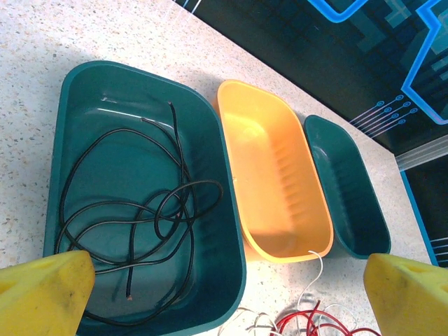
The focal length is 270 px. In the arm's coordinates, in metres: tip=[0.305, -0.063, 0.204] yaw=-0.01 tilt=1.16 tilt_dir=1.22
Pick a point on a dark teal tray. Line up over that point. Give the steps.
Dark teal tray: pixel (106, 96)
Where the gripper would land: (88, 307)
Offset right in the image ≈ -0.041 m, after correcting for the viewing angle (in raw pixels, the point is right of the landing spot)
Offset up in the image ≈ 0.198 m
Image right, in the arm's axes = (cos(yaw), sin(yaw)) = (cos(-0.01), sin(-0.01)) = (1.000, -0.010)
Image up, in the arm's axes = (-sin(yaw), cos(yaw)) = (0.010, 1.000)
Move = offset right × image right + offset up × image up = -0.041 × (1.000, -0.010) + 0.198 × (0.010, 1.000) = (-0.039, 0.198) m
Goal = tip + move = (0.305, -0.063) + (-0.039, 0.198) = (0.266, 0.135) m
Length of the move = √((-0.039)² + 0.198²) = 0.202 m
Already lined up (within 0.02 m)? 0.202 ≥ 0.02, so no
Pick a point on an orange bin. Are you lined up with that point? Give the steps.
Orange bin: pixel (285, 218)
Where the gripper would land: (88, 307)
Offset right in the image ≈ 0.244 m
Offset up in the image ≈ 0.136 m
Image right, in the arm's axes = (cos(yaw), sin(yaw)) = (cos(-0.01), sin(-0.01)) = (1.000, -0.010)
Image up, in the arm's axes = (-sin(yaw), cos(yaw)) = (0.010, 1.000)
Move = offset right × image right + offset up × image up = 0.244 × (1.000, -0.010) + 0.136 × (0.010, 1.000) = (0.245, 0.134) m
Goal = tip + move = (0.305, -0.063) + (0.245, 0.134) = (0.550, 0.071) m
Length of the move = √(0.245² + 0.134²) = 0.279 m
Lined up (within 0.02 m)? 0.279 ≥ 0.02, so no
